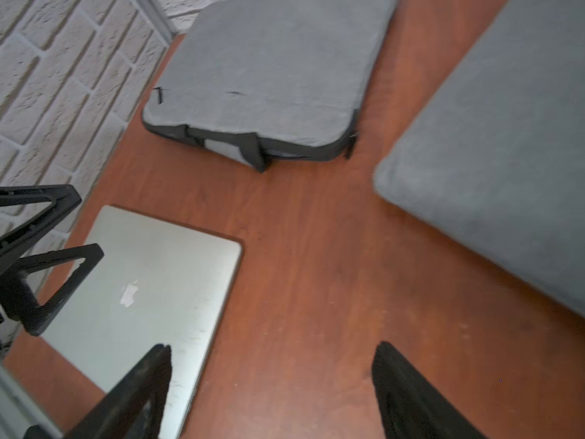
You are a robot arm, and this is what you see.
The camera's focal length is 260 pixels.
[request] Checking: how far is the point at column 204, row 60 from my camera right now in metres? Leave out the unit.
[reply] 0.468
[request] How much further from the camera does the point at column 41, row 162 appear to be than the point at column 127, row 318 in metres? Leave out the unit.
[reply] 0.119
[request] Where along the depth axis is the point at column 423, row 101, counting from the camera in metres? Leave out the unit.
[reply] 0.334
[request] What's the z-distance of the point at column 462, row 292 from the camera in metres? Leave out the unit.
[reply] 0.249
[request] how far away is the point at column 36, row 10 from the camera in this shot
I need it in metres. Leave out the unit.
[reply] 0.438
